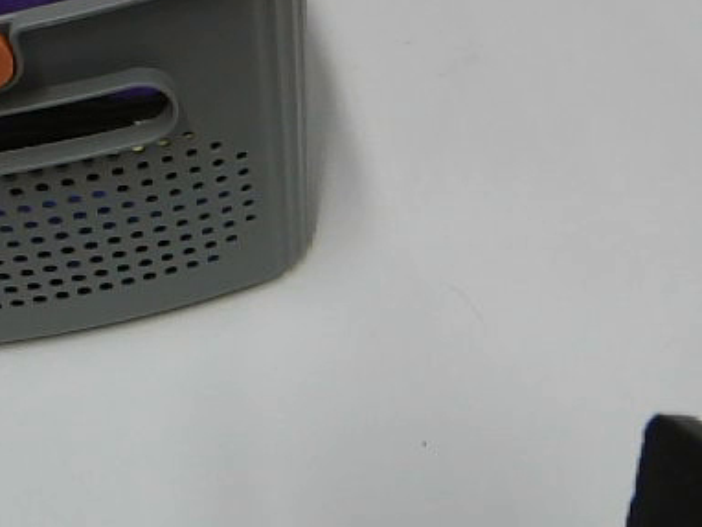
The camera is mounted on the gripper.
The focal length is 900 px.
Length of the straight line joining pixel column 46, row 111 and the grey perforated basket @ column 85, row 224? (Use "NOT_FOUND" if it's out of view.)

2.0 inches

